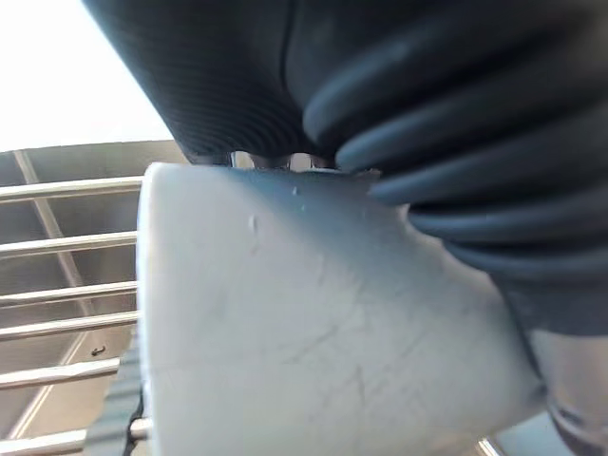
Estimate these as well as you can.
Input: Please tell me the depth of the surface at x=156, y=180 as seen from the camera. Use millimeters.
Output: 66 mm.
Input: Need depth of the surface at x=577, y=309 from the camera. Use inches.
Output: 2.2 in.
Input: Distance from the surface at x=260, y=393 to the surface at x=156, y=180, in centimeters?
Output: 5.1 cm.
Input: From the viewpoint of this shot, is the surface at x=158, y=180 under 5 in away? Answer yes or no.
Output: Yes.
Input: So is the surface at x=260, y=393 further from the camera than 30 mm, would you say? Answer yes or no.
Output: Yes.
